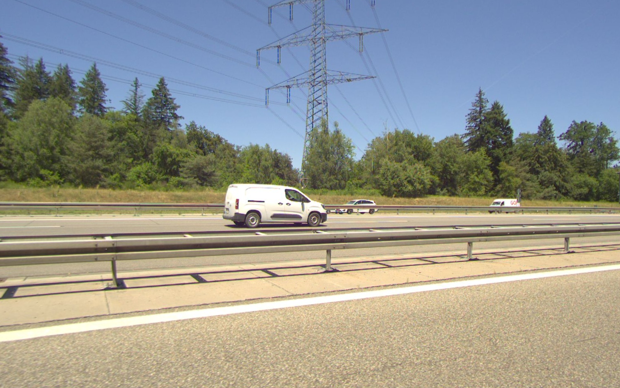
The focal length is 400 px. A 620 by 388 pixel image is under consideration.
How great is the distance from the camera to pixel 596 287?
273 inches

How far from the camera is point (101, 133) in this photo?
6759 cm

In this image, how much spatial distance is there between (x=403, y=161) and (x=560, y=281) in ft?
244

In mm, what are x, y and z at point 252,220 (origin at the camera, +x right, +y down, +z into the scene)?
(-2664, 1161, 18528)

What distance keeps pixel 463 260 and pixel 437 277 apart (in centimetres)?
208

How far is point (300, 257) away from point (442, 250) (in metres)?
4.00

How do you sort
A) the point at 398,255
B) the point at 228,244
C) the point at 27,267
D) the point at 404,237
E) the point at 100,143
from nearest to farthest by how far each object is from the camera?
the point at 228,244
the point at 27,267
the point at 404,237
the point at 398,255
the point at 100,143

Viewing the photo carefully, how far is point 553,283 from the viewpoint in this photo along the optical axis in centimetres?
710

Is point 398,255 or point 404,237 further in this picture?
point 398,255

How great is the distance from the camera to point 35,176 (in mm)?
57812

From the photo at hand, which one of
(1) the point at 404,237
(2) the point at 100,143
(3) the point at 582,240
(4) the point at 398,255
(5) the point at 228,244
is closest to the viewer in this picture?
(5) the point at 228,244

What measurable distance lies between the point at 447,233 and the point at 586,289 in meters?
3.41

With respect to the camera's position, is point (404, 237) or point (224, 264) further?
point (404, 237)

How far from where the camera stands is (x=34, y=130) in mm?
58765

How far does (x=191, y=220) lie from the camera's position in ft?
51.4

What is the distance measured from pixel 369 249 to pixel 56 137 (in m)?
71.6

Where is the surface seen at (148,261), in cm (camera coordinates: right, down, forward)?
(-330, 132, 817)

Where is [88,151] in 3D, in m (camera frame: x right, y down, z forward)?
(-36.24, -6.68, 64.70)

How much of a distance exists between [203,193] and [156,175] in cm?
6406

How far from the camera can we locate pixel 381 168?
77792 mm

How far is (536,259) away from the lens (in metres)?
9.57

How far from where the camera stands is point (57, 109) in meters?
66.3
